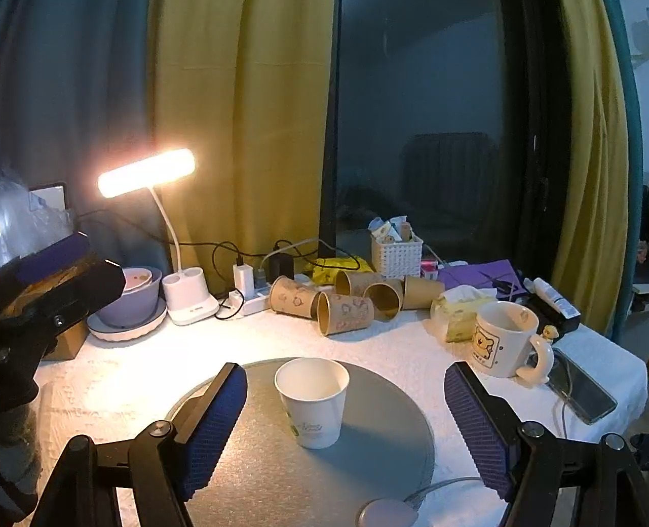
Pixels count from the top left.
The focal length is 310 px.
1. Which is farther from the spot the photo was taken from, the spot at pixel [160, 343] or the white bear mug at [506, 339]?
spot at pixel [160, 343]
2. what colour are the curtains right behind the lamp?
the curtain behind the lamp is yellow.
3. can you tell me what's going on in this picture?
two black robot grippers reach over a white-covered table with a paper cup on a round grey mat, and behind it are some tipped-over brown cups, a mug, a lit lamp and other clutter in front of a dark window.
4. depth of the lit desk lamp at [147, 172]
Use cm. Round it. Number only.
40
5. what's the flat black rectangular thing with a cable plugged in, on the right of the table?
a phone
